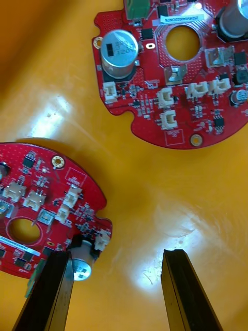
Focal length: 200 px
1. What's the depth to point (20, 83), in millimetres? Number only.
108
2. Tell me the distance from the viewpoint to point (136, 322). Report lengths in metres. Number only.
0.146
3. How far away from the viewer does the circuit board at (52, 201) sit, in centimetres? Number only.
11.0
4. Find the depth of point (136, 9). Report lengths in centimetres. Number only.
9.4
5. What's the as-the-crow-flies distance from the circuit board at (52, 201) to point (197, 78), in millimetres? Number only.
99
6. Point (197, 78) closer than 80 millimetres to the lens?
No.
